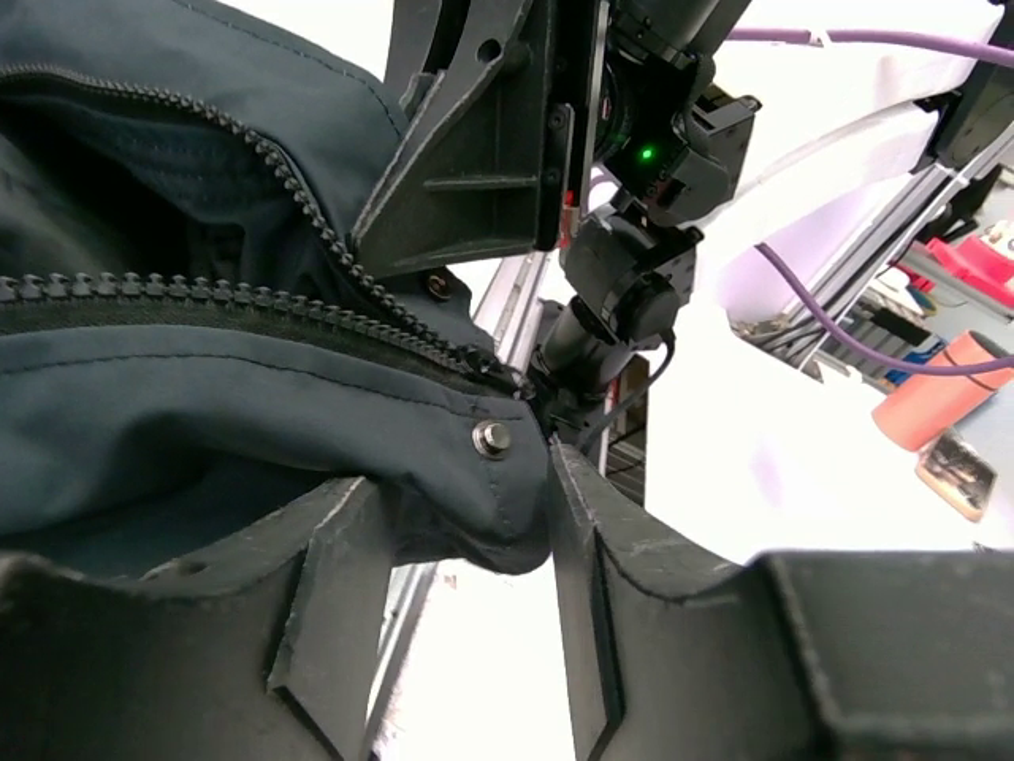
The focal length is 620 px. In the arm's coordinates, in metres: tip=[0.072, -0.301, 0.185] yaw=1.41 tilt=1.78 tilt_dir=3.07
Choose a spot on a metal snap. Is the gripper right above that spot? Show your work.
Metal snap: at (495, 439)
Spot straight below the gripper: (473, 456)
Offset right in the image ≈ 0.003 m
Offset up in the image ≈ 0.001 m
Image right, in the arm's axes = (cos(yaw), sin(yaw)) = (cos(1.41), sin(1.41)) = (0.160, 0.987)
Image up, in the arm's axes = (-sin(yaw), cos(yaw)) = (-0.987, 0.160)
Move = offset right * image right + offset up * image up = 0.003 * (0.160, 0.987) + 0.001 * (-0.987, 0.160) = (-0.001, 0.003) m
New position = tip + move = (0.072, -0.301) + (-0.001, 0.003) = (0.071, -0.298) m
Length of the move = sqrt((-0.001)^2 + 0.003^2) = 0.003 m
Lined up (within 0.02 m)? 0.003 < 0.02, so yes
